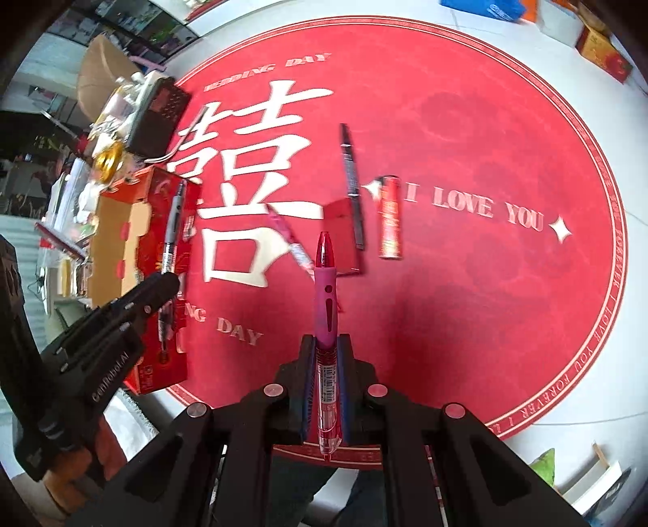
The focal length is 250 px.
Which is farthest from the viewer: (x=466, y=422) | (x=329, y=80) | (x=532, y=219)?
(x=329, y=80)

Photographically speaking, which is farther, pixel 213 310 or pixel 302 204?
pixel 213 310

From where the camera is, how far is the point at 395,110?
0.722 feet

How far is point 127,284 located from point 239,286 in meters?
0.312

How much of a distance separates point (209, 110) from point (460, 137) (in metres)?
0.384

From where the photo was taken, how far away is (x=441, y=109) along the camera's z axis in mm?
203

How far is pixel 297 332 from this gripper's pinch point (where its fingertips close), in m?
0.127

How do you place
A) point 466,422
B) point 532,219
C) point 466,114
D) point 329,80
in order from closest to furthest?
point 466,422 < point 532,219 < point 466,114 < point 329,80

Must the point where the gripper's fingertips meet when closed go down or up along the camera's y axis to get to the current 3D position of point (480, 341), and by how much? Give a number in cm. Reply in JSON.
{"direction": "down", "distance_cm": 2.2}

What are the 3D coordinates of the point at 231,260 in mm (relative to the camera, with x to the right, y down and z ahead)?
(-114, -20, 283)

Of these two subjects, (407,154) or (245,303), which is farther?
(245,303)

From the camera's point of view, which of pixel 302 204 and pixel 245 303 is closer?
pixel 302 204

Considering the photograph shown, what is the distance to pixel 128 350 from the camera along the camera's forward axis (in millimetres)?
95

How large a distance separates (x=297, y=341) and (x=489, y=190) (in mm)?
244

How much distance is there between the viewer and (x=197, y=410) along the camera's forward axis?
62mm

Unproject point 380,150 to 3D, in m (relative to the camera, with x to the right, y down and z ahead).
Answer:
(0.054, -0.127, 0.226)

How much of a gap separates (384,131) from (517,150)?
0.145 meters

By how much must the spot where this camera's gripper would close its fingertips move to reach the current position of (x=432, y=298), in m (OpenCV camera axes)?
(0.093, -0.017, 0.078)

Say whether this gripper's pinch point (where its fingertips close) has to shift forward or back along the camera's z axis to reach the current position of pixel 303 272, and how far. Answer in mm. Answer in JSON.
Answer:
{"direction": "forward", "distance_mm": 121}

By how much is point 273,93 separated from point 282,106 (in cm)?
3.7

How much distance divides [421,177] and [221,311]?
269 millimetres

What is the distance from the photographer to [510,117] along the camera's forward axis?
6.88 inches

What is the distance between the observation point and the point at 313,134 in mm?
252

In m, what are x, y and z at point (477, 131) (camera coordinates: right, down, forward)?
(0.155, -0.150, 0.190)

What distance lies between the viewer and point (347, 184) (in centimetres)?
23.7

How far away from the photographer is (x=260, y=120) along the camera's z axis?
0.917 feet

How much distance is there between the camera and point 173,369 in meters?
0.286
